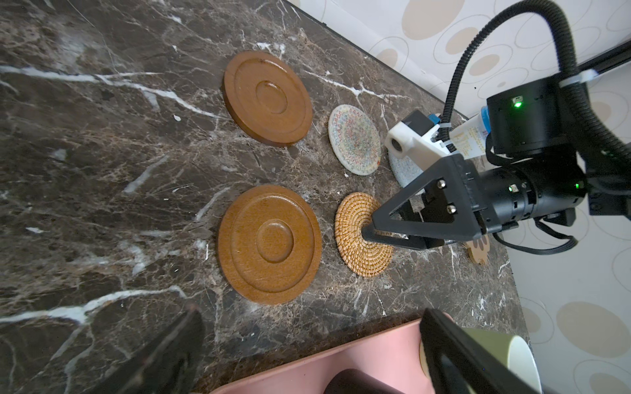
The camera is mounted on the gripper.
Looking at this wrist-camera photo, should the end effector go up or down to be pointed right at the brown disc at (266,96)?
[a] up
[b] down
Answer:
a
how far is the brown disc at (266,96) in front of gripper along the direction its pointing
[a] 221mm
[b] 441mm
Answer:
a
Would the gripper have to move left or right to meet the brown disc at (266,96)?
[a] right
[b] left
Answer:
b
